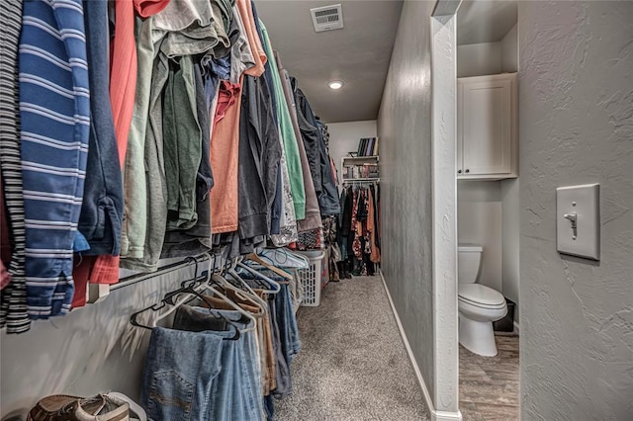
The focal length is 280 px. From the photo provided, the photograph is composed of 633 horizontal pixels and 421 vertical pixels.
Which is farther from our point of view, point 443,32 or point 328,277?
point 328,277

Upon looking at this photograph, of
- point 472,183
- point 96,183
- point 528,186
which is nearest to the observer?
point 96,183

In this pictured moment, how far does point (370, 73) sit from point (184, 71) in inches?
102

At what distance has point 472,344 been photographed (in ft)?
6.62

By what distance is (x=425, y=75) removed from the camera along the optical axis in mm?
1382

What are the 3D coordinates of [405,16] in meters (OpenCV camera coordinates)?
(0.58, -1.28, 1.84)

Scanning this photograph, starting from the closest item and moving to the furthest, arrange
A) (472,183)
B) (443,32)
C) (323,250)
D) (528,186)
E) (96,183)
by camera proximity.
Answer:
(96,183) < (528,186) < (443,32) < (472,183) < (323,250)

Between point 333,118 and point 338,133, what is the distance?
1.13 feet

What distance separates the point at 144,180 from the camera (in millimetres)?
559

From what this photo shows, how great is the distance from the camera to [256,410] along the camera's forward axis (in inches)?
34.9

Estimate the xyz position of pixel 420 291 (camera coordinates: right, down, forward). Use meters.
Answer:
(0.57, 0.44, 1.53)

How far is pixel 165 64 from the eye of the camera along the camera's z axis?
64 cm

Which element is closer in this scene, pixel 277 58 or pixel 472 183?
pixel 277 58

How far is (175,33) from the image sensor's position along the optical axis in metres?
0.65

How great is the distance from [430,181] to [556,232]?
89cm

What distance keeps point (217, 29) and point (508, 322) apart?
2784 millimetres

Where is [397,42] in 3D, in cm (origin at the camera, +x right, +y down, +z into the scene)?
(63, -132, 219)

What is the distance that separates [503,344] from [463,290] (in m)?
0.50

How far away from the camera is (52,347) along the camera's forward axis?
77 centimetres

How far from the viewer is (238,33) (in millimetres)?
803

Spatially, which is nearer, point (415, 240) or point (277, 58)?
point (277, 58)

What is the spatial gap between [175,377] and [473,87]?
2.55 metres

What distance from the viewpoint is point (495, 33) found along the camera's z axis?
229 centimetres
